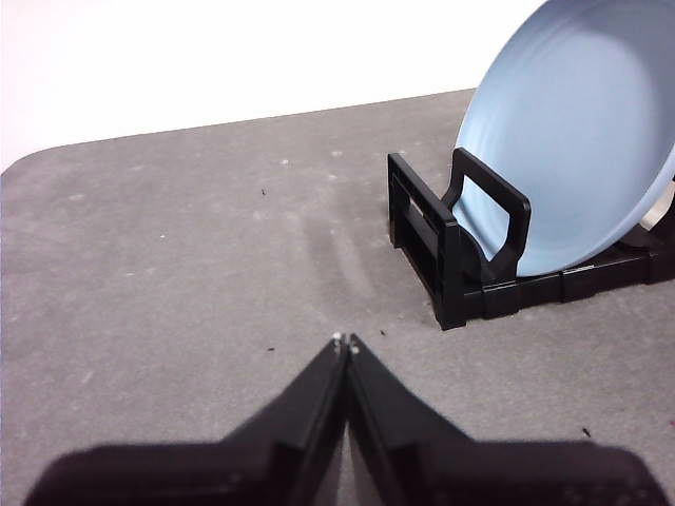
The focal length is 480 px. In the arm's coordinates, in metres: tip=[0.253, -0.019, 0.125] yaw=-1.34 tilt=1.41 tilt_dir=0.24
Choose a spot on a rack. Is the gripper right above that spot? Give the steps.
Rack: at (450, 264)
Spot straight below the gripper: below the picture
Offset right in the picture ≈ 0.058 m
Offset up in the picture ≈ 0.142 m
Picture right, in the arm's axes = (cos(yaw), sin(yaw)) = (cos(-1.34), sin(-1.34)) = (0.229, -0.973)
Picture up, in the arm's axes = (-sin(yaw), cos(yaw)) = (0.973, 0.229)
Move = offset right · picture right + offset up · picture up = 0.058 · (0.229, -0.973) + 0.142 · (0.973, 0.229) = (0.151, -0.024) m
Target = tip + move = (0.253, -0.019) + (0.151, -0.024) = (0.404, -0.043) m
Distance to move = √(0.151² + (-0.024)²) = 0.153 m
Lined up (within 0.02 m)? 0.153 ≥ 0.02, so no
